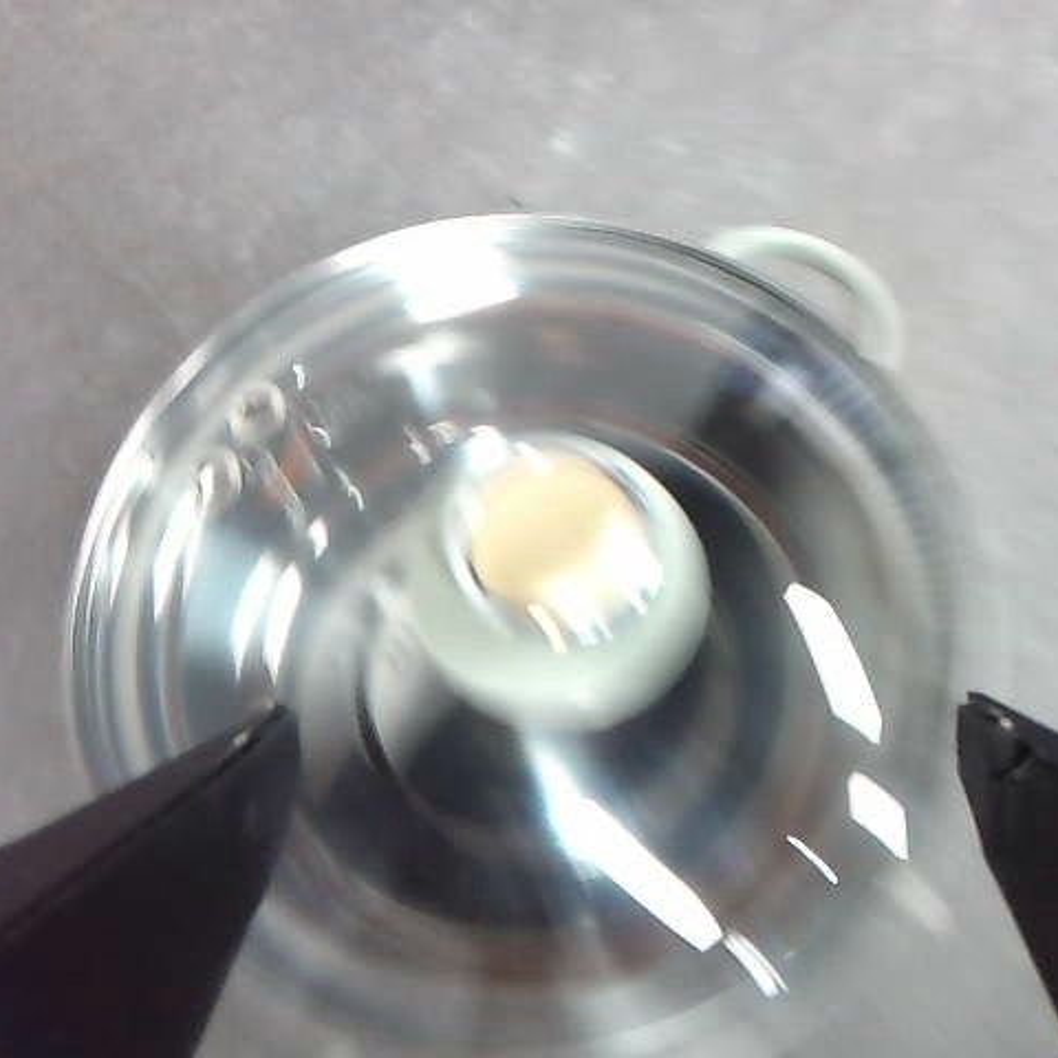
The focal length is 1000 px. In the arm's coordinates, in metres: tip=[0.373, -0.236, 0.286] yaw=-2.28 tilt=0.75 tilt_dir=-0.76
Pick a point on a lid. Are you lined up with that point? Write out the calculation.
Lid: pixel (565, 527)
Where the gripper would land if it went straight down: (602, 864)
Error right in the picture ~ -0.011 m
Error up in the picture ~ 0.059 m
Picture right, in the arm's axes = (cos(yaw), sin(yaw)) = (cos(-2.28), sin(-2.28)) = (-0.651, -0.759)
Picture up, in the arm's axes = (-sin(yaw), cos(yaw)) = (0.759, -0.651)
Move = error right * picture right + error up * picture up = -0.011 * (-0.651, -0.759) + 0.059 * (0.759, -0.651) = (0.052, -0.030) m
Goal = tip + move = (0.373, -0.236) + (0.052, -0.030) = (0.425, -0.266) m
Distance to move = sqrt(0.052**2 + (-0.030)**2) = 0.060 m
Lined up (within 0.02 m)? 0.060 >= 0.02, so no
